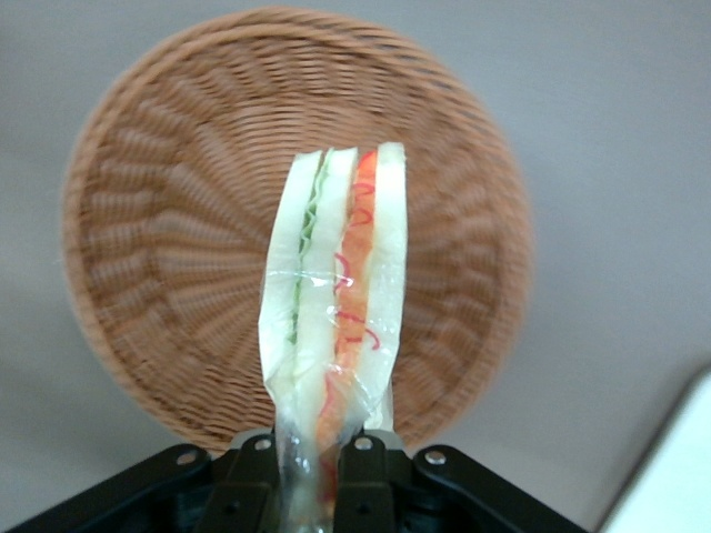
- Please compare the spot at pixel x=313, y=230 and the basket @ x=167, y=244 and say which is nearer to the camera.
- The spot at pixel x=313, y=230
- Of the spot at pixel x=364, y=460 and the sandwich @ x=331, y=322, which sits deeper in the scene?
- The sandwich @ x=331, y=322
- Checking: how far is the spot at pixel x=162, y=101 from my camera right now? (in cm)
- 26.2 centimeters
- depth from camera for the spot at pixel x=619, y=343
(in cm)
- 32.2 centimeters
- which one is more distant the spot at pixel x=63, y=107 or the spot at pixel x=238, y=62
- The spot at pixel x=63, y=107
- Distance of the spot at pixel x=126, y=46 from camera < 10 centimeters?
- No
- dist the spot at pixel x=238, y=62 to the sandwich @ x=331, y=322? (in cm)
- 18.6 centimeters
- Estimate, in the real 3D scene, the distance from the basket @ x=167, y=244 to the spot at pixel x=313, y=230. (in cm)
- 19.3 centimeters
